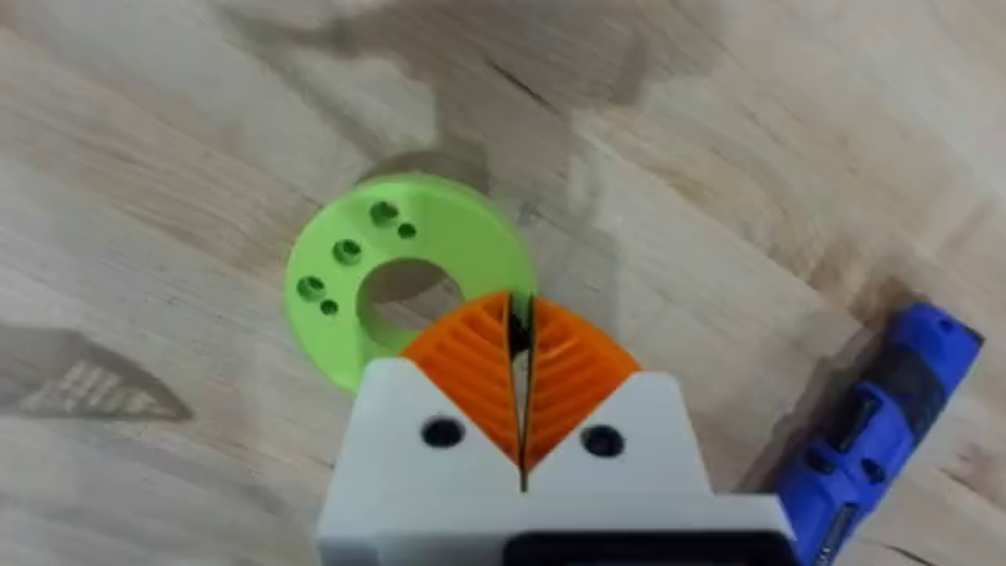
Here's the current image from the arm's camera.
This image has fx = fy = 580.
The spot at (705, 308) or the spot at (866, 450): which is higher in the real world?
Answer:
The spot at (866, 450).
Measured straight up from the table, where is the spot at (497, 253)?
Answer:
7.8cm.
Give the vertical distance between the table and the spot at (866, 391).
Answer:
2.2cm.
